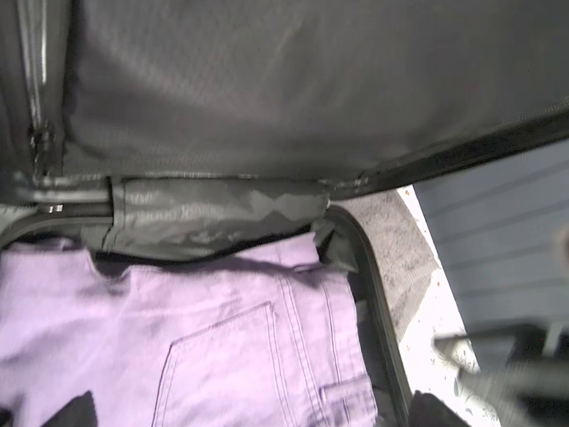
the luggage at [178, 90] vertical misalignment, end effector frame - 2.9 inches up
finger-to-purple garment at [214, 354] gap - 8.7 inches
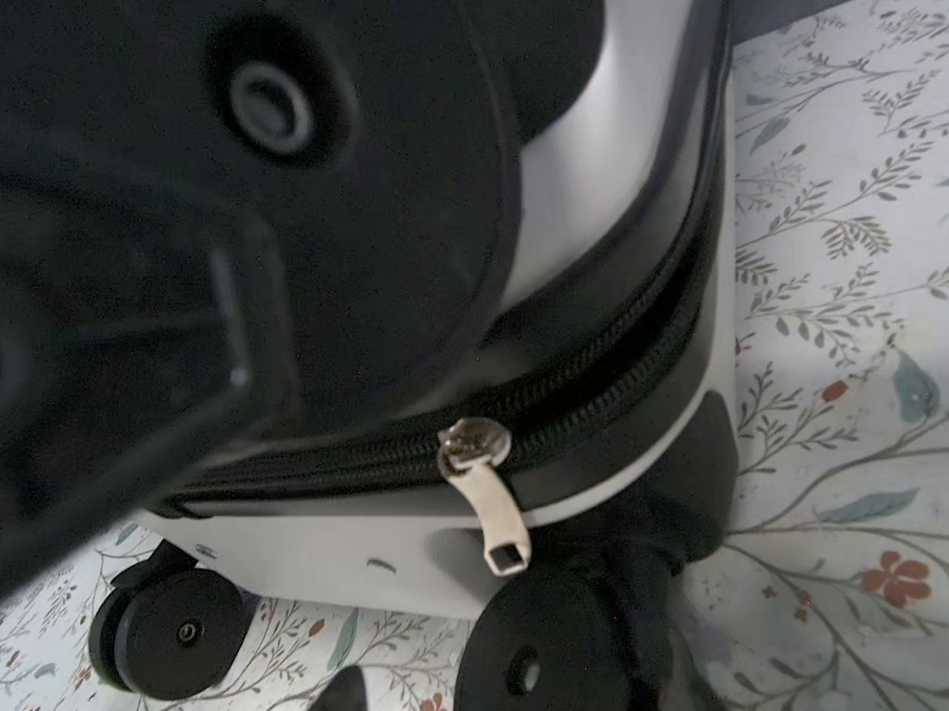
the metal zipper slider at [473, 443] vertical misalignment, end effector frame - 1.2 inches up
